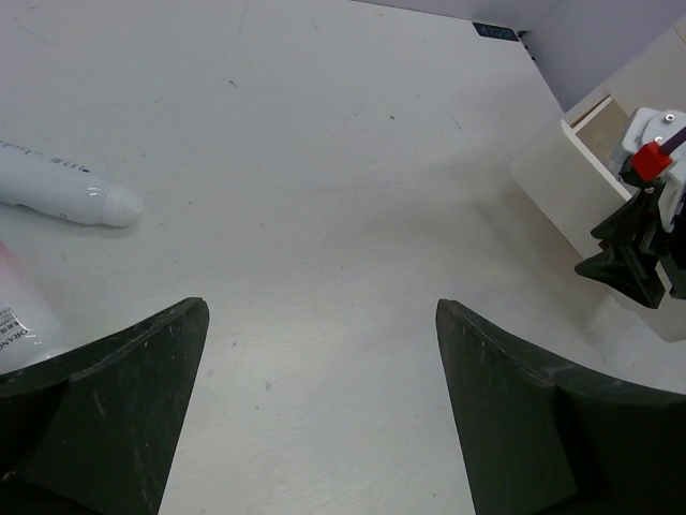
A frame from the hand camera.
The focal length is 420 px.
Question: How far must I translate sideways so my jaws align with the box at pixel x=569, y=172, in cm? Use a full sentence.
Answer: Relative to the jaws, the side-to-side position of the box at pixel x=569, y=172 is 23.6 centimeters to the right.

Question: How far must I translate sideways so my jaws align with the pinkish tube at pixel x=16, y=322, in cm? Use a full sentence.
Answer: Relative to the jaws, the side-to-side position of the pinkish tube at pixel x=16, y=322 is 19.7 centimeters to the left.

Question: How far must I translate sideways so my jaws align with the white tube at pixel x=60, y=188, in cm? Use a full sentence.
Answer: Relative to the jaws, the side-to-side position of the white tube at pixel x=60, y=188 is 20.3 centimeters to the left.

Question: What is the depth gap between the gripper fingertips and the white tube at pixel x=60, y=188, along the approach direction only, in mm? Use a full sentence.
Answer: Ignoring sideways offset, the white tube at pixel x=60, y=188 is ahead of the fingertips along the gripper's pointing direction by 159 millimeters.

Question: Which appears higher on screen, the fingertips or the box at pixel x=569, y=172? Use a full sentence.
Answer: The box at pixel x=569, y=172 is higher in the shot.

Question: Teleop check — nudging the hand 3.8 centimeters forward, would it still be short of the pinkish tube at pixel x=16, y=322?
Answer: yes

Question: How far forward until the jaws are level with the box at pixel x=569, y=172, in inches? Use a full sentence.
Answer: For the fingertips to be even with the box at pixel x=569, y=172, the arm must advance 9.8 inches.

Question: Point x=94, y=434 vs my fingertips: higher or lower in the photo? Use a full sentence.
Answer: In the photo, point x=94, y=434 appears lower than the fingertips.

